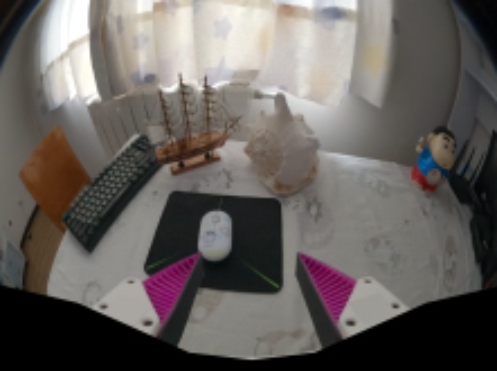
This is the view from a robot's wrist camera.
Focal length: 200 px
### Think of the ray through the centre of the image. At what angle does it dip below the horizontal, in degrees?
48°

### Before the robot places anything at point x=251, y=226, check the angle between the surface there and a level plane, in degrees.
1°

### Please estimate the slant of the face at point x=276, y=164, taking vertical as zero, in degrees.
16°

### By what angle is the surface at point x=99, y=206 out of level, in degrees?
5°

